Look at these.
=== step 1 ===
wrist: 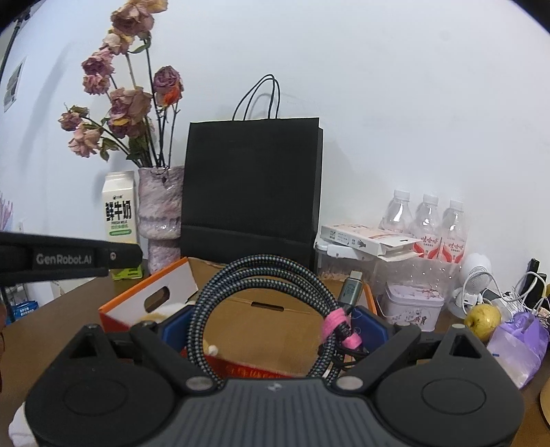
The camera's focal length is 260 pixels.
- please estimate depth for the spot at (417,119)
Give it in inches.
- approximately 16.1 in
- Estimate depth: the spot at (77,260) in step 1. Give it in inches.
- approximately 3.5 in
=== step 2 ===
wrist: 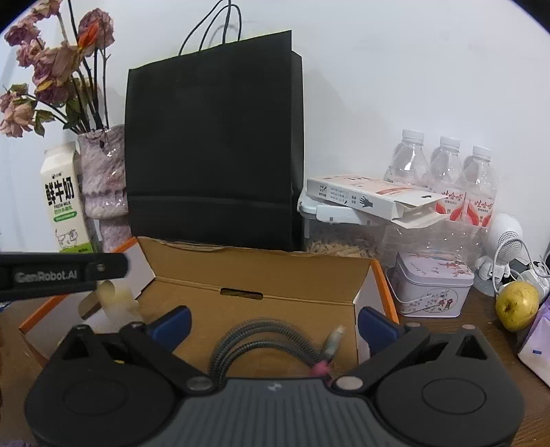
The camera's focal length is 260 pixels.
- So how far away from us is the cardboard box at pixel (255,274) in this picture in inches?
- approximately 12.7 in
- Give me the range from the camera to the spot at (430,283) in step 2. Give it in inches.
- approximately 10.4 in
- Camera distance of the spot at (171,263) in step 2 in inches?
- approximately 13.5 in
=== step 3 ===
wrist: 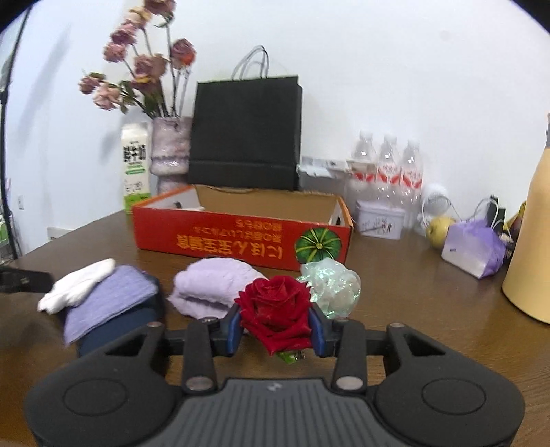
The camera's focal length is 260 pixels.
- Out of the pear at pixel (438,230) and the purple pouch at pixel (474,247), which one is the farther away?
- the pear
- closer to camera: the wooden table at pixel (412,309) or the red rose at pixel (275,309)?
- the red rose
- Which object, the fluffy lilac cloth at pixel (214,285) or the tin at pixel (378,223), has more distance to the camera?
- the tin
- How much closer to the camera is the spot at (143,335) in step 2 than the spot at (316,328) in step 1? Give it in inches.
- 12.4 in
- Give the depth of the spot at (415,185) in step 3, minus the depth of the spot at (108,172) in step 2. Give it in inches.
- 8.3 in
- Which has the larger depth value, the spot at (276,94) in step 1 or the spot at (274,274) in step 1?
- the spot at (276,94) in step 1
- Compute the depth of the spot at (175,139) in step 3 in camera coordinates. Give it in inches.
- approximately 21.3 in
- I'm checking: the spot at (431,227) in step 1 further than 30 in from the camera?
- nope
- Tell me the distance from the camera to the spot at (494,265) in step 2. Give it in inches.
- approximately 10.9 in
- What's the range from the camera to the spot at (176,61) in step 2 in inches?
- approximately 9.8 in
